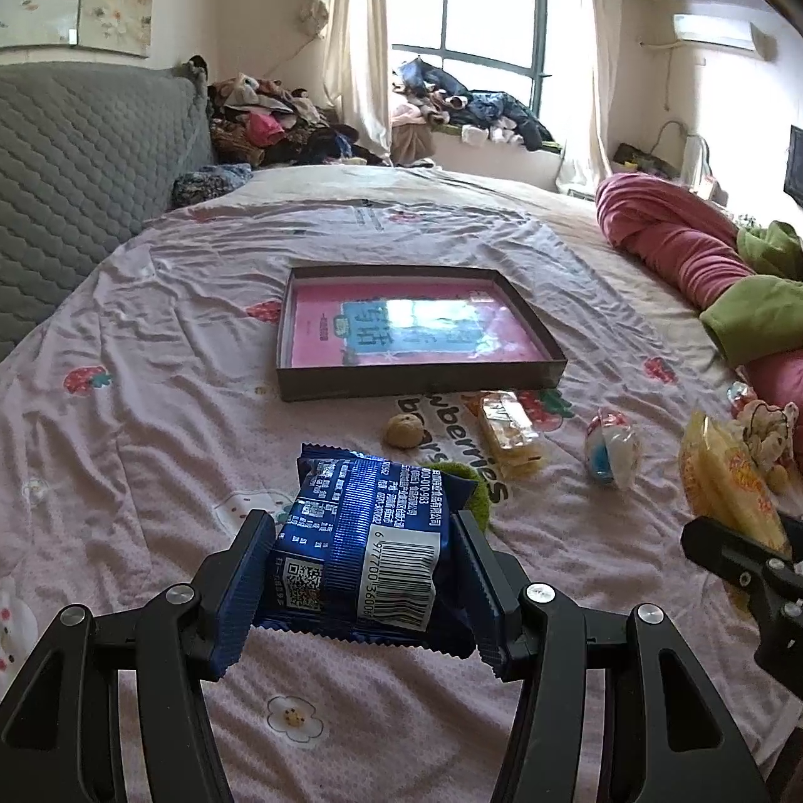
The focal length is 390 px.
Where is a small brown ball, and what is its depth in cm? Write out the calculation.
Location: (405, 431)
Edge pixels: (383, 431), (425, 431)
Span in the image = 425 − 383 = 42 px
Actual span ≈ 3.6 cm
Depth = focal length × actual span ÷ span in the image = 390 × 3.6 ÷ 42 = 33.4 cm
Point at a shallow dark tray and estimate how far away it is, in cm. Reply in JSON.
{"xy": [421, 381], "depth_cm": 36.6}
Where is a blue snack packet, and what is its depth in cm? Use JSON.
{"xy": [371, 540], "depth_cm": 10.9}
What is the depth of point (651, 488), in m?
0.275
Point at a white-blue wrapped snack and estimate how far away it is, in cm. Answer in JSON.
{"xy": [612, 453], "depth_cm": 25.4}
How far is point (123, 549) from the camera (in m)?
0.227
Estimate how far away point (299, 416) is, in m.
0.344
